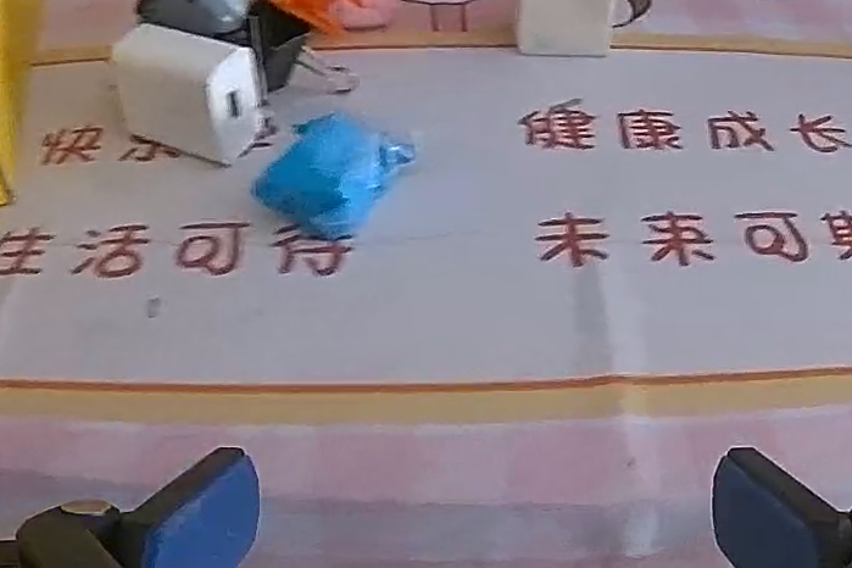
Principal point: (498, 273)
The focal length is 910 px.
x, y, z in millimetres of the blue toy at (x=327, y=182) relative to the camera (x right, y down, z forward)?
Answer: -50, -21, 297
